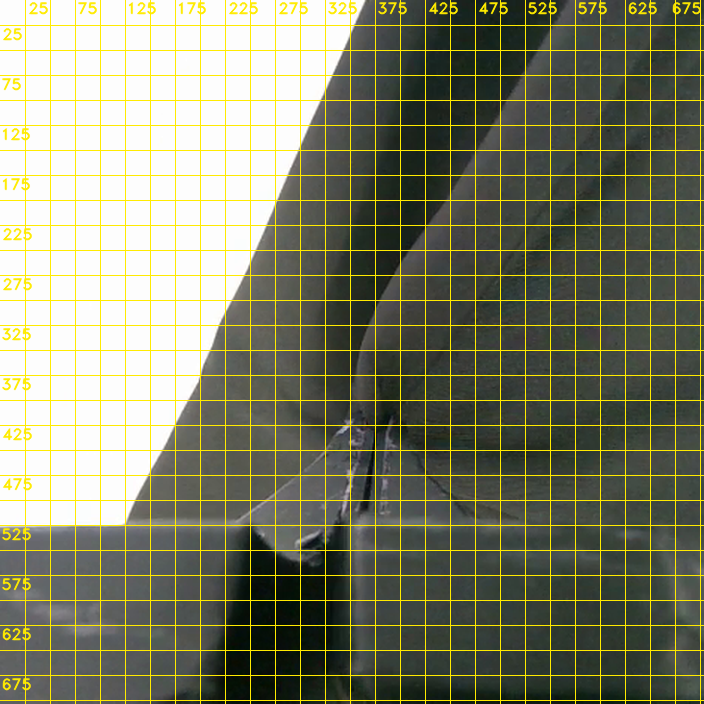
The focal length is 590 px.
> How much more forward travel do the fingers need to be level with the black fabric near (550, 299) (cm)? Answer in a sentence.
To be level with the black fabric near (550, 299), the gripper must still advance 1.5 cm.
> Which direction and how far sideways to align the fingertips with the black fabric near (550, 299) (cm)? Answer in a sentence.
Centering the tool tip on the black fabric near (550, 299) calls for a sideways translation of 4.0 cm to the right.
